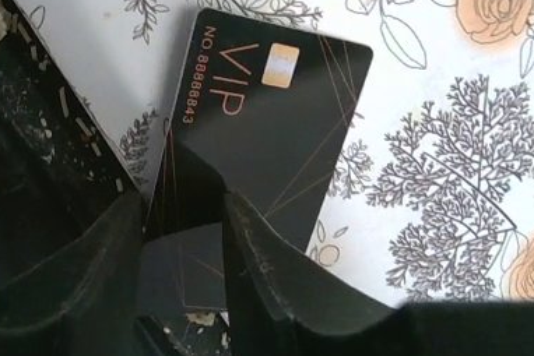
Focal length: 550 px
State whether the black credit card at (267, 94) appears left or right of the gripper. right
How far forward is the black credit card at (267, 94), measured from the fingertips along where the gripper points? 21 mm
